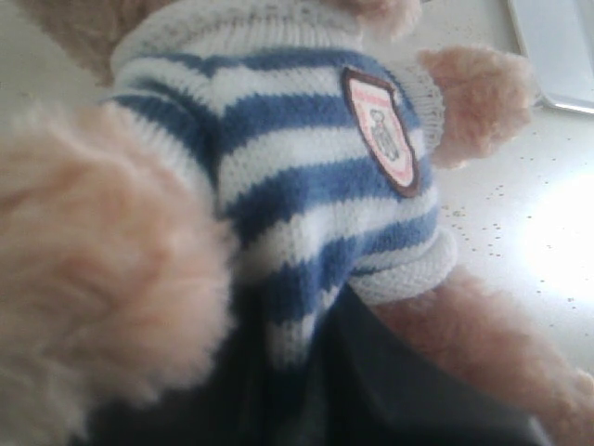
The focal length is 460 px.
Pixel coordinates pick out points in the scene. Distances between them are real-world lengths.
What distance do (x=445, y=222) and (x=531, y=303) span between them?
96 millimetres

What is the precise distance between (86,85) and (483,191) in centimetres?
26.8

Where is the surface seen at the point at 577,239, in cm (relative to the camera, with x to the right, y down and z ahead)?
(23.8, 3.1, 38.9)

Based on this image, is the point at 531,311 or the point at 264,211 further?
the point at 531,311

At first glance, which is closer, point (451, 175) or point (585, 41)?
point (451, 175)

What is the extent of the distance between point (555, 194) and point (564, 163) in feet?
0.133

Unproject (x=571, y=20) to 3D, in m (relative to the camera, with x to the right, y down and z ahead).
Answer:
(0.295, -0.194, 0.494)

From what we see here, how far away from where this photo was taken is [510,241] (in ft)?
1.111

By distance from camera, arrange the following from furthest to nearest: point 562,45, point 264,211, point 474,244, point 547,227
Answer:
point 562,45
point 547,227
point 474,244
point 264,211

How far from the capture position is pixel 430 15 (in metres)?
0.354

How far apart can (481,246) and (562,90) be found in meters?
0.221

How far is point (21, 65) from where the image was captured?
191mm

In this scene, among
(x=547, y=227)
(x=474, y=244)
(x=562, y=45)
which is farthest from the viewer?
(x=562, y=45)

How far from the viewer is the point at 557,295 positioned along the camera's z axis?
13.92 inches

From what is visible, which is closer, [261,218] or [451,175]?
[261,218]

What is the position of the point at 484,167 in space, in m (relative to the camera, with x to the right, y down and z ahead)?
(0.141, -0.026, 0.343)

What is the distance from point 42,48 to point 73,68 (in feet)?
0.046

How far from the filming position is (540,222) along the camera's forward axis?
365 millimetres

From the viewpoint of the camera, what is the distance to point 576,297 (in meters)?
0.367

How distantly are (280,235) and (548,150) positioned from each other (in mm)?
391

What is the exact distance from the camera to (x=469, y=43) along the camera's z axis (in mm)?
374

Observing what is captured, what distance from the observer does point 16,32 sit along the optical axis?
19.3cm

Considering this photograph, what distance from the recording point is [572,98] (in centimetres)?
44.3
